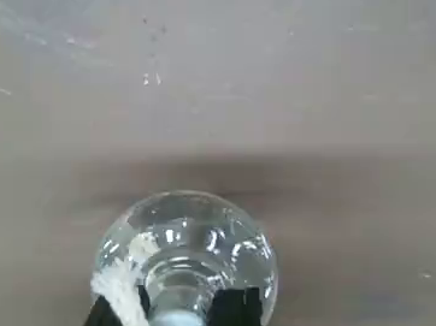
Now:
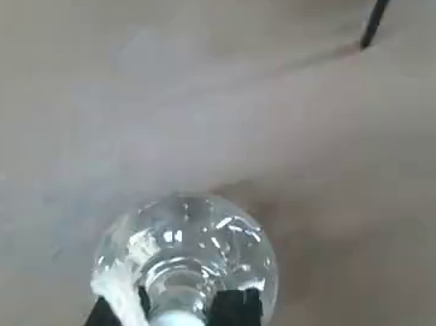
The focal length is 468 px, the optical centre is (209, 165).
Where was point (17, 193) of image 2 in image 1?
out of view
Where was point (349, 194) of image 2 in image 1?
out of view
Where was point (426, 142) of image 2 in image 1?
out of view
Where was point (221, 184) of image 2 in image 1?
out of view
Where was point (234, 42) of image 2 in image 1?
out of view
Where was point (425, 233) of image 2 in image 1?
out of view
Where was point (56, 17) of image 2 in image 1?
out of view
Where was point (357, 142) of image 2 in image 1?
out of view
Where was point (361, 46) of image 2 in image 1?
out of view
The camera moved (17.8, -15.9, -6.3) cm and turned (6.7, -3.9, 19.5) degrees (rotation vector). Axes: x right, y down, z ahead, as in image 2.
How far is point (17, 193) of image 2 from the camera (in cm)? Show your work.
Same point in image 1: out of view, so can't triangulate
Depth ≈ 28.8 cm
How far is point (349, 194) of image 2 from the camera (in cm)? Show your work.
Same point in image 1: out of view, so can't triangulate
Depth ≈ 27.8 cm
